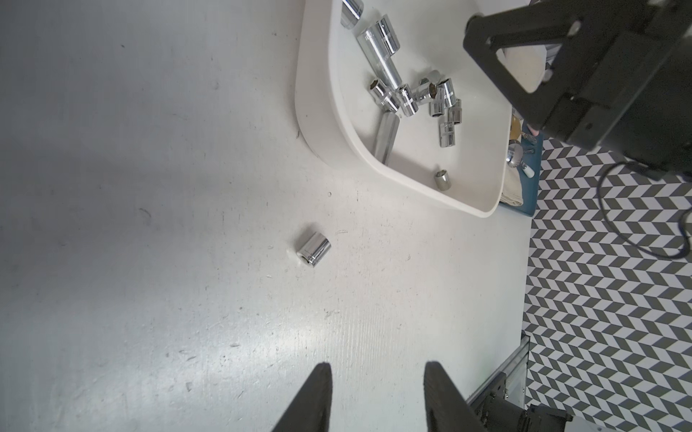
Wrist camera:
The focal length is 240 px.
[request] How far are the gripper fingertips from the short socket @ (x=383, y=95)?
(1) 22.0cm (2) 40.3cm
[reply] (1)
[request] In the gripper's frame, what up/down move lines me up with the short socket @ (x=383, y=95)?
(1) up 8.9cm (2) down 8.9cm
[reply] (1)
